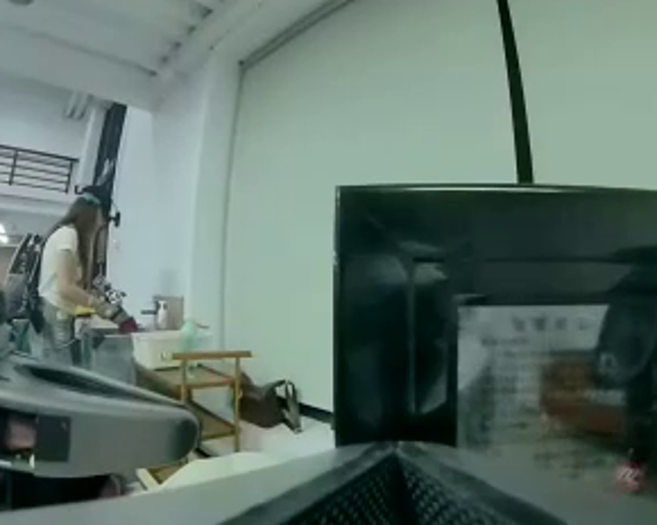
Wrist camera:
the point at (214,397) distance from the point at (180,62) (feet):
7
the point at (585,26) distance from the point at (311,184) (feet):
4
the point at (216,193) distance from the point at (513,173) (feet):
5
the point at (180,62) depth from viewpoint (feet):
7
closer one (the point at (214,397), the point at (585,26)):
point at (585,26)
the point at (513,173) camera distance (feet):
3
the point at (395,44) depth value (feet):
4
depth of the point at (311,184) (feet):
5
